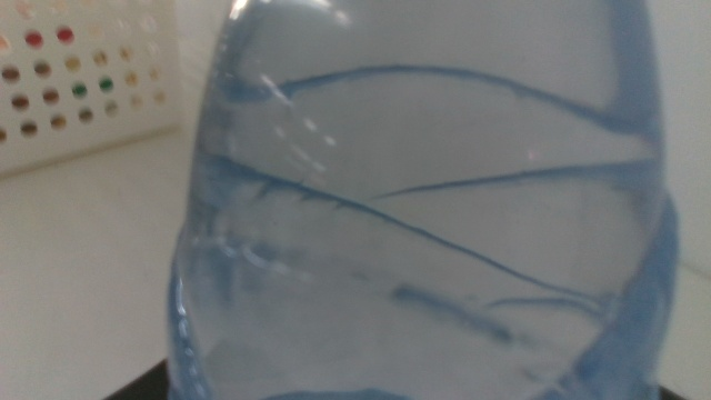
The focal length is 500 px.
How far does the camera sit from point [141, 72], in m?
It's about 0.321m away.
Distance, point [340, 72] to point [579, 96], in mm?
I'd say 160mm.
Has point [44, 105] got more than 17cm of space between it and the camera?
Yep.
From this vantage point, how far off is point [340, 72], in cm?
Its depth is about 36.1cm.
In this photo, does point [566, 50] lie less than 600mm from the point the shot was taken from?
Yep.
